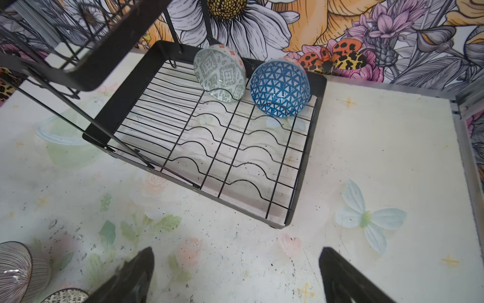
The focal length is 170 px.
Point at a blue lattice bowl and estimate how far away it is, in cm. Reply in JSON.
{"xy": [279, 81], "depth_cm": 30.2}
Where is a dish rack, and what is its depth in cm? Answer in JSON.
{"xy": [232, 153], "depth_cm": 33.6}
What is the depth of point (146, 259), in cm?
8.5
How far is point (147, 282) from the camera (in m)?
0.086
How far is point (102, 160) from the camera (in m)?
0.381
